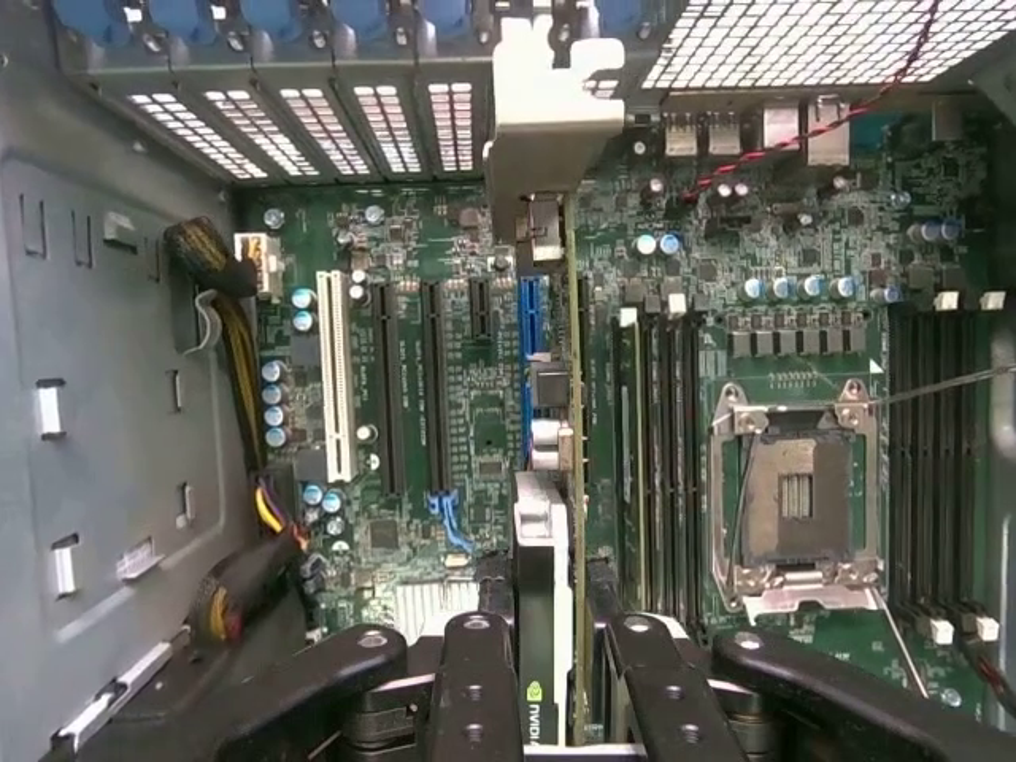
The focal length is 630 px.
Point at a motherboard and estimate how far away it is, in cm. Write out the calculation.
Location: (753, 308)
Edge pixels: (264, 385), (984, 417)
Size in pixels = √((984 − 264)² + (417 − 385)²) = 721 px
True size ≈ 31.8 cm
Depth = focal length × true size ÷ size in pixels = 630 × 31.8 ÷ 721 = 27.8 cm
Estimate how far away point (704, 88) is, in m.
0.232
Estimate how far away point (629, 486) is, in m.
0.257
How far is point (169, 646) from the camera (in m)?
0.187
